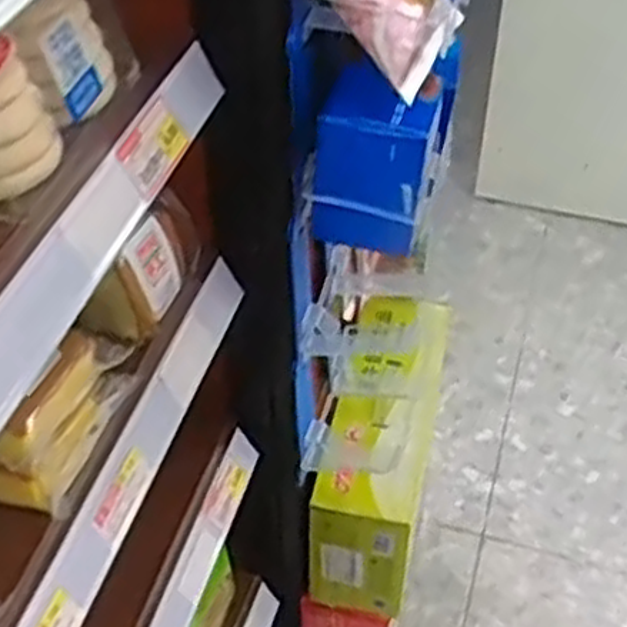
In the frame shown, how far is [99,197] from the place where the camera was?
21.82 inches

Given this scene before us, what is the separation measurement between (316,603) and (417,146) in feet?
2.451

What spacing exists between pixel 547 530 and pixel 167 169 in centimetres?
138.2

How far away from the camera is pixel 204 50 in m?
0.673

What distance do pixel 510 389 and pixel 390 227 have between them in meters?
1.390

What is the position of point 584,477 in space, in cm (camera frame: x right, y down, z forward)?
(53.5, 32.4, 189.8)

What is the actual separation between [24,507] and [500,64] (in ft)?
6.835

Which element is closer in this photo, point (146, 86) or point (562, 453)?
point (146, 86)

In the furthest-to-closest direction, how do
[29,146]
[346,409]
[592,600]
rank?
[592,600]
[346,409]
[29,146]

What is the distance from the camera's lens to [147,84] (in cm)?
63.7

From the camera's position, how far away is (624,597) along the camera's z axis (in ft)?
5.512

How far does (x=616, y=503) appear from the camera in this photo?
1837mm

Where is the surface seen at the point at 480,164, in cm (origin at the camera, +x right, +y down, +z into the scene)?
(48.9, -43.6, 278.8)

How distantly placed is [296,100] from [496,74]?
1913 mm

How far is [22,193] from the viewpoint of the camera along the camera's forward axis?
1.669 ft

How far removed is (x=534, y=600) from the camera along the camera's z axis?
1680 mm

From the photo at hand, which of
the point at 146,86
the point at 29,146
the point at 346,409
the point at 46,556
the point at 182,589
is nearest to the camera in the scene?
the point at 29,146

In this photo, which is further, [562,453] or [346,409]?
[562,453]

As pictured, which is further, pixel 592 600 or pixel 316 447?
pixel 592 600

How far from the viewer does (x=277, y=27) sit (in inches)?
25.61

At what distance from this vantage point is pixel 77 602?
0.605 m

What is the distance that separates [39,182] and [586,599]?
143.2cm

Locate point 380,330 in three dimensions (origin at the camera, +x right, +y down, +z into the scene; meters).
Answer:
(0.087, 0.022, 1.245)
